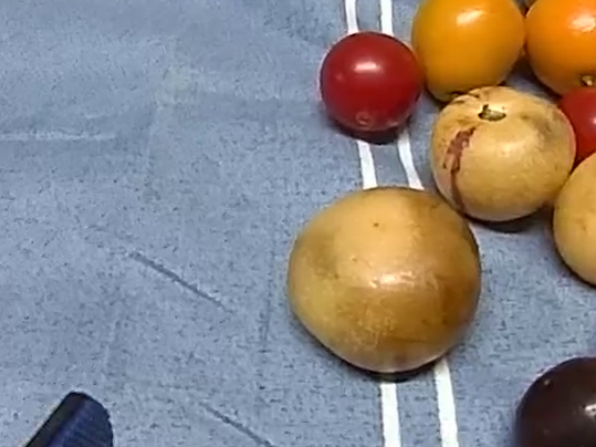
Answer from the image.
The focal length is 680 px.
### If this photo were rotated a quarter turn anticlockwise, which part would the large dimpled orange mandarin near (463,27) end up in, bottom or top?
[A] top [B] bottom
[A]

### Was the camera aimed too far left to have the large dimpled orange mandarin near (463,27) centred?
[A] no [B] yes
[B]

